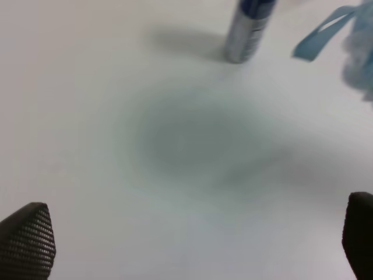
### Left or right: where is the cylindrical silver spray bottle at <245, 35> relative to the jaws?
Right, as far as I can tell.

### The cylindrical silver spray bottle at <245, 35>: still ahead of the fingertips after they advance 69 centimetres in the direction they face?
no

